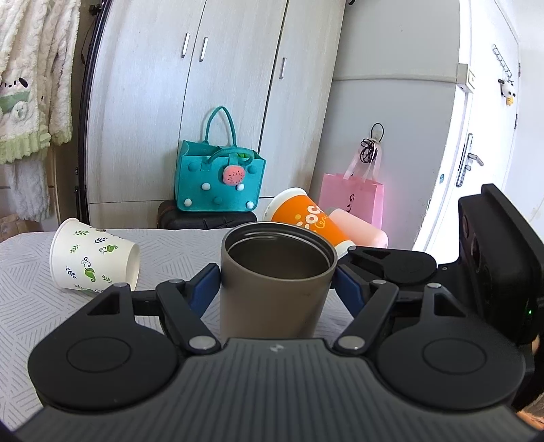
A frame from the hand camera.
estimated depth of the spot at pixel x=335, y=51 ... 106.8 cm
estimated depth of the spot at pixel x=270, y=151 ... 110.1 cm
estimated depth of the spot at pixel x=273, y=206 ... 36.7 cm
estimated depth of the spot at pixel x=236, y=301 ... 13.9 cm
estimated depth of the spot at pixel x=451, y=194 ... 78.6 cm
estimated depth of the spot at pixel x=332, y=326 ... 23.2 cm
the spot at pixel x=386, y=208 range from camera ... 92.1 cm
